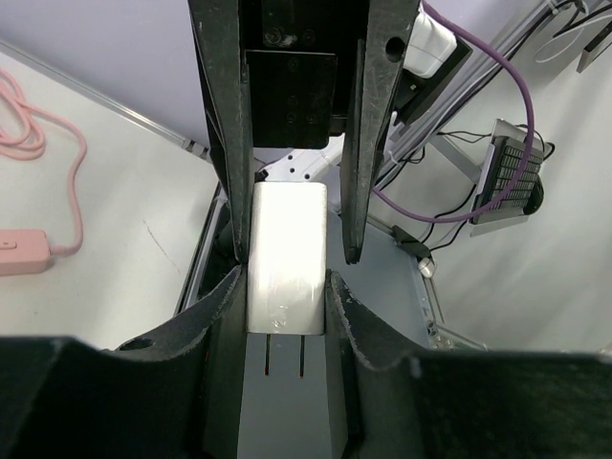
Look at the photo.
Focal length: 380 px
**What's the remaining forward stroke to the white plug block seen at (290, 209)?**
Roughly 2 cm

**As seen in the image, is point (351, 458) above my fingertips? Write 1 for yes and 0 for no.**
0

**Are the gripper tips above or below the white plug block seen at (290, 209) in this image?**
Below

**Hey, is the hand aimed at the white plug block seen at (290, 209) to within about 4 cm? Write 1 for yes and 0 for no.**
1

